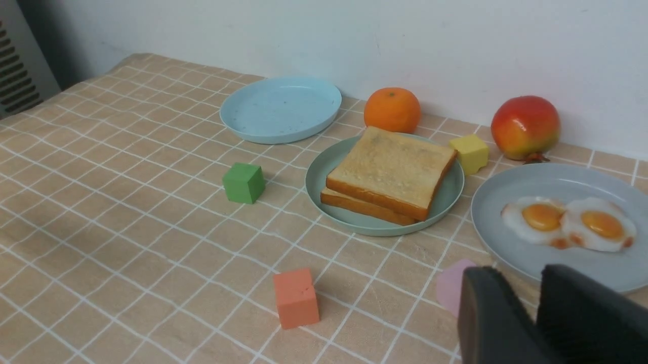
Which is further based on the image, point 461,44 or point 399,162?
point 461,44

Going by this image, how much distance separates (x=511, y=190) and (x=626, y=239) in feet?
0.404

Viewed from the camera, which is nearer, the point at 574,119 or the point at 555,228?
the point at 555,228

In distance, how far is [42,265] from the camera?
19.75 inches

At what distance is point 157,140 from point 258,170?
226 mm

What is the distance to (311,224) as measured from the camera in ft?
1.696

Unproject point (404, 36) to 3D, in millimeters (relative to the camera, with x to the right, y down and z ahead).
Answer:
(95, -209, 623)

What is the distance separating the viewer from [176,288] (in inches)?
18.13

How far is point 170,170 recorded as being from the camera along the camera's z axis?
623 millimetres

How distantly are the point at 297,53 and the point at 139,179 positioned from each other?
1.033ft

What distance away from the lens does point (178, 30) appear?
0.861 meters

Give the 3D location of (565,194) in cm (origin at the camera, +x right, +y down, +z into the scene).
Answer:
(25.7, 0.4, 51.2)

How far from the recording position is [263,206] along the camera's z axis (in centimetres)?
54.8

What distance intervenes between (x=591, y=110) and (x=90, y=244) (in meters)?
0.605

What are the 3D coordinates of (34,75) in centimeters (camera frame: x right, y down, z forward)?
(-65.1, -25.0, 100.1)

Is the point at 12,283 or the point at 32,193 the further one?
the point at 32,193

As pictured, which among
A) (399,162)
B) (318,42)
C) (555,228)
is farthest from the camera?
(318,42)

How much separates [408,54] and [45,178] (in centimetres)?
52.7

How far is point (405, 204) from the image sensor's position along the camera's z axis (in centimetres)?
47.3

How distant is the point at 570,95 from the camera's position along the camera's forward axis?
1.823 ft

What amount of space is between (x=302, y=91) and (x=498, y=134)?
13.11 inches

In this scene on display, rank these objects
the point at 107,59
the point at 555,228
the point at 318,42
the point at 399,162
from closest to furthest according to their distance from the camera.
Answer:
the point at 555,228 → the point at 399,162 → the point at 318,42 → the point at 107,59

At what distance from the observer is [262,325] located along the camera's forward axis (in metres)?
0.419
